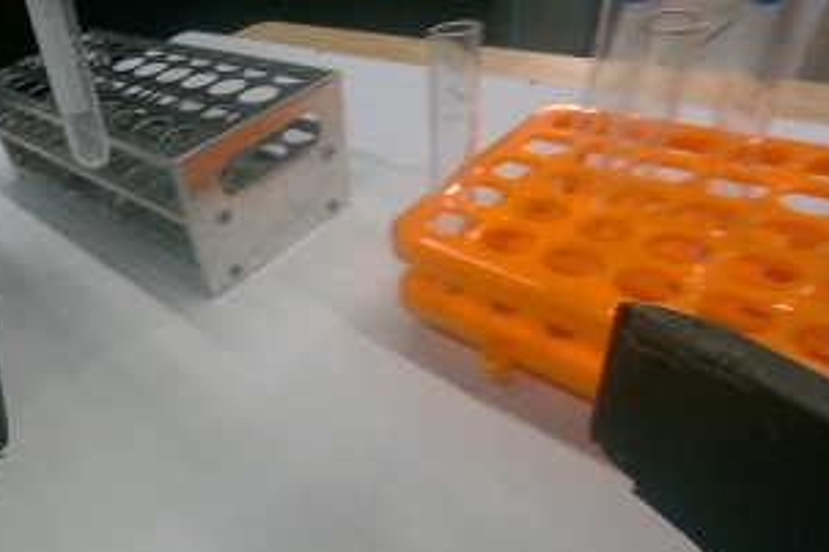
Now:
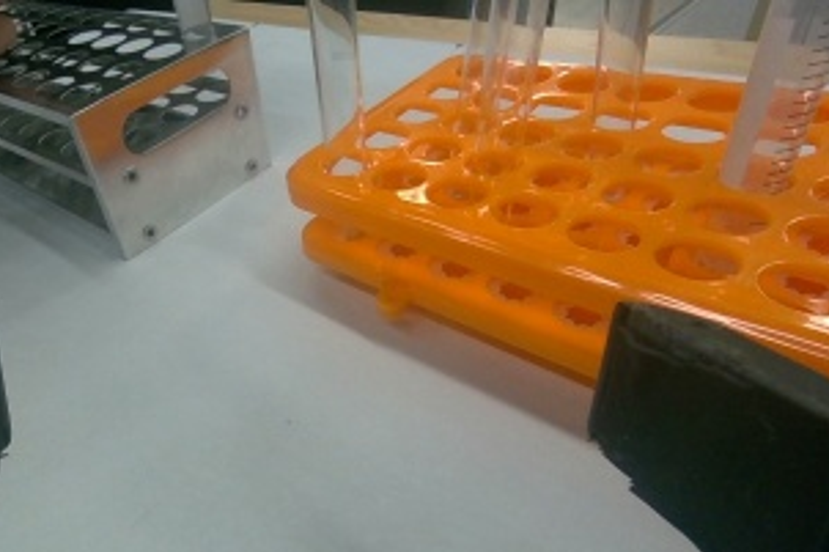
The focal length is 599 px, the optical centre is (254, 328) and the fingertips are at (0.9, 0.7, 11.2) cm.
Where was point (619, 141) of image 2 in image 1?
[735, 209]
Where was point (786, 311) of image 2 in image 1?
out of view
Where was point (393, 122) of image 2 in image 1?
[491, 175]
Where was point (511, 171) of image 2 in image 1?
[621, 235]
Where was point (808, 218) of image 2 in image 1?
out of view
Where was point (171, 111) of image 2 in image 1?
[260, 149]
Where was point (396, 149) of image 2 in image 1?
[499, 206]
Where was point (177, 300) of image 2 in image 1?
[267, 343]
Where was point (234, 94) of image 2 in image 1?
[323, 136]
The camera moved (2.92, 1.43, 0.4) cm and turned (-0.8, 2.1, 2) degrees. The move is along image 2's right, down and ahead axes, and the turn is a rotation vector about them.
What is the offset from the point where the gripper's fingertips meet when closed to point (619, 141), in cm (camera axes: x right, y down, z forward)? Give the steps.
Same point in image 1: (735, 209)
Lens distortion: small
With the camera's turn undone = (735, 209) rotated by (0.8, -2.1, -2) degrees = (697, 188)
Parallax in x = 697 - 619 = 78 px
Pixels from centre = 697 - 254 = 443 px
Depth = (focal length * move right - pixels from centre * move ahead) / parallax = (599 * 2.92 - 443 * 0.4) / 78 = (1749.08 - 177.2) / 78 = 1571.88 / 78 = 20.2 cm
Right of the camera ≈ 12.5 cm
Down from the camera ≈ -6.4 cm
From the fingertips = (right, down, depth) - fingertips = (12.5, -6.4, 20.2) - (0.9, 0.7, 11.2) = (11.6, -7.1, 9.0) cm
Between the fingers? no
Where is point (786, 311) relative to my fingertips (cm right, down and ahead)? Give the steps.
Same point in image 1: out of view, so can't triangulate
Depth by eye ≈ 13.3 cm
Right of the camera ≈ 12.0 cm
Down from the camera ≈ -0.4 cm
From the fingertips = (right, down, depth) - fingertips = (12.0, -0.4, 13.3) - (0.9, 0.7, 11.2) = (11.1, -1.1, 2.1) cm
Between the fingers? no
